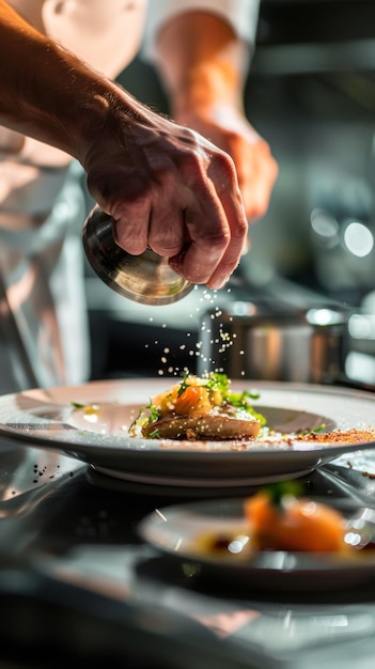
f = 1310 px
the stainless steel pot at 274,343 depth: 1.4 m.
